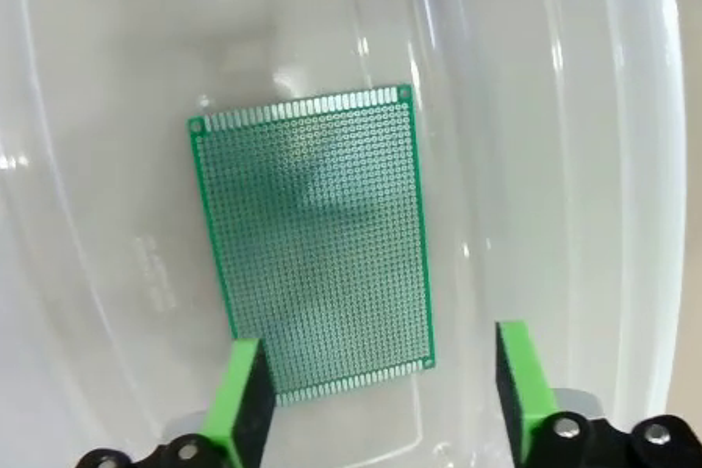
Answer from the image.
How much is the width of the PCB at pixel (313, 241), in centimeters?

Around 8.1cm, I'd say.

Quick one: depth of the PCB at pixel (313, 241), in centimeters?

About 21.2cm.

